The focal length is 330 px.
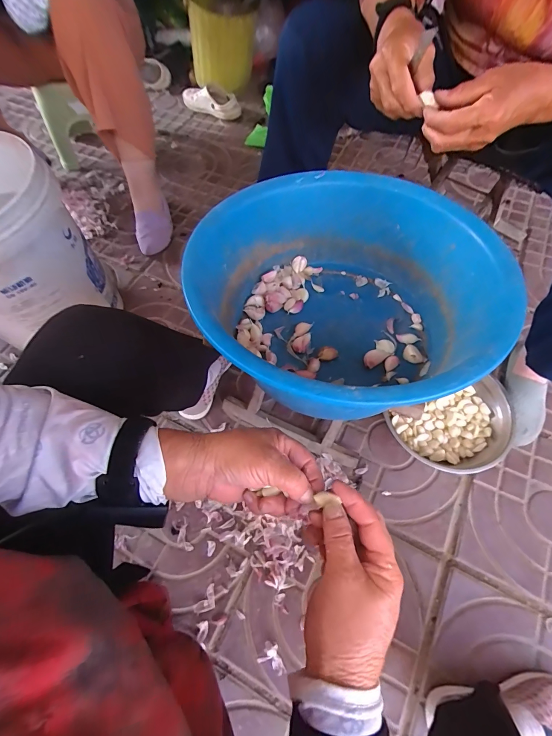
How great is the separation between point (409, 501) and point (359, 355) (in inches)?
14.62

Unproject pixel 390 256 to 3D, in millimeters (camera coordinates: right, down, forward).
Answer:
(168, -164, 490)

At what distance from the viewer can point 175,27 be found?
102.2 cm

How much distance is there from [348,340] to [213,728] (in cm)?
41.5

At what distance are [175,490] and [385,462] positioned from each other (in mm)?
512

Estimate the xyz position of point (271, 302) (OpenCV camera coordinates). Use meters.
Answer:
(-0.006, -0.093, 0.476)

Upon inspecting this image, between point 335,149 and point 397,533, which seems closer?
point 397,533

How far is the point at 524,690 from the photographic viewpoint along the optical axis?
19.12 inches

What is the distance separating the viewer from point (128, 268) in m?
0.91

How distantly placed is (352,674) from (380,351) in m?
0.33

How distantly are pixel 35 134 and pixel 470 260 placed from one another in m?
1.34

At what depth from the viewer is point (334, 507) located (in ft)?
0.87

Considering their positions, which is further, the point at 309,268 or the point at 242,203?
the point at 309,268

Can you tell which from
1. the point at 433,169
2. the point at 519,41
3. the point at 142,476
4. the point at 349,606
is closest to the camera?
the point at 349,606

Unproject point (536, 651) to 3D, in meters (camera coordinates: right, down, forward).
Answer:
(0.416, 0.454, 0.535)

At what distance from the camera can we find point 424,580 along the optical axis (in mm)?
587

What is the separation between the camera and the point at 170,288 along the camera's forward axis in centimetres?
87.7

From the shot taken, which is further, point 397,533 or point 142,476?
point 397,533

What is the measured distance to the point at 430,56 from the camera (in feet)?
1.31

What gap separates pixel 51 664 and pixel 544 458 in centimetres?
81.7

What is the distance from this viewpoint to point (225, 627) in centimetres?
56.1

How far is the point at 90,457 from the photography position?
25.4cm

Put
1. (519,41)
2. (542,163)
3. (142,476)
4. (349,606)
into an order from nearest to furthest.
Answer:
(349,606)
(142,476)
(519,41)
(542,163)
